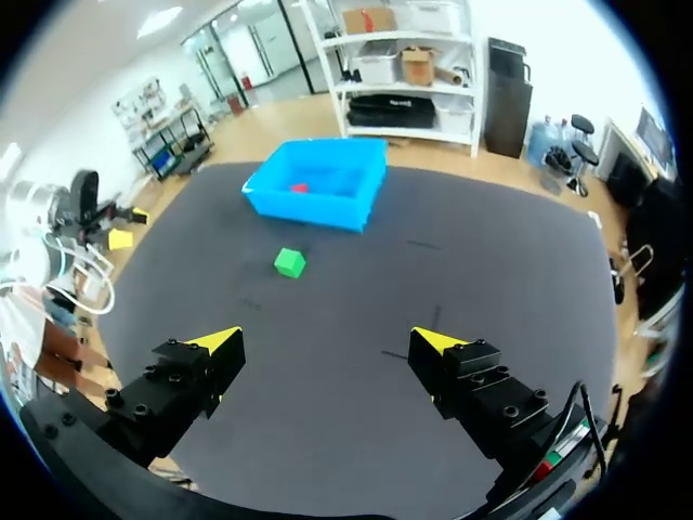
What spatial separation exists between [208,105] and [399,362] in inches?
203.94

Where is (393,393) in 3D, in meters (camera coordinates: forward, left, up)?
(0.219, -0.067, -0.160)

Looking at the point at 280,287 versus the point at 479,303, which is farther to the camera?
the point at 280,287

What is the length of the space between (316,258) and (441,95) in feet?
6.10

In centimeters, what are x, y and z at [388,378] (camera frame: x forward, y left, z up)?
(23.1, -6.2, -14.5)

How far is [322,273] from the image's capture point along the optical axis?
334 mm

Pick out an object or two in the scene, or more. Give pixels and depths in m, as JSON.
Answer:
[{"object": "box", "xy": [337, 217], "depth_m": 0.350}]

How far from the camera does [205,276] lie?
1.257 feet

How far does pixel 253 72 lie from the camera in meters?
2.85

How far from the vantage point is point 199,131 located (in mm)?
2847

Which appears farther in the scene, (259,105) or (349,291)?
(259,105)

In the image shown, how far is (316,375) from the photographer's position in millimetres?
252

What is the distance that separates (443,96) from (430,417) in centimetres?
200.7

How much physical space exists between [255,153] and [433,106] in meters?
1.76

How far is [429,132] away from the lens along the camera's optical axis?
58.07 inches

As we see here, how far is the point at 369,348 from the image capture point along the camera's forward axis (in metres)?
0.26

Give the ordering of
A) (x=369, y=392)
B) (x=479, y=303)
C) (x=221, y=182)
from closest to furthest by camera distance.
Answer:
(x=369, y=392)
(x=479, y=303)
(x=221, y=182)

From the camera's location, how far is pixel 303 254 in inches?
14.25
